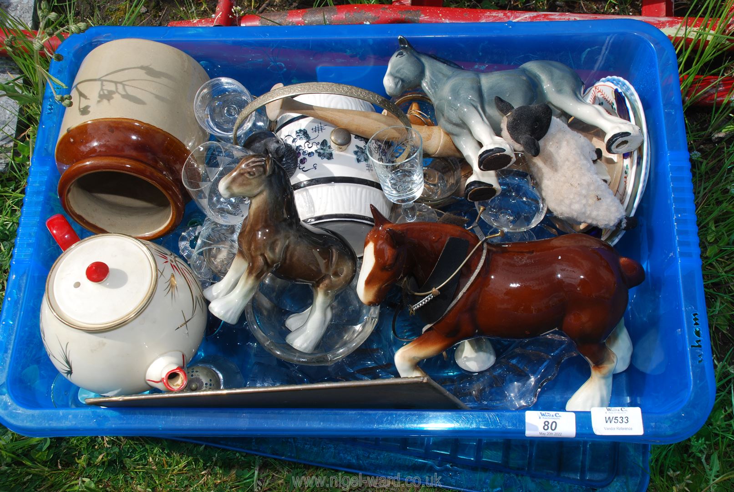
the cream ceramic teapot at (x=119, y=313) width = 17.1 centimeters
viewer distance to the stoneware crock jar at (x=129, y=137) = 71.1 centimeters
approx. length of the white woolly sheep figurine at (x=561, y=166) = 14.6 centimeters
the grey horse figurine at (x=481, y=113) actual length = 23.6 centimeters
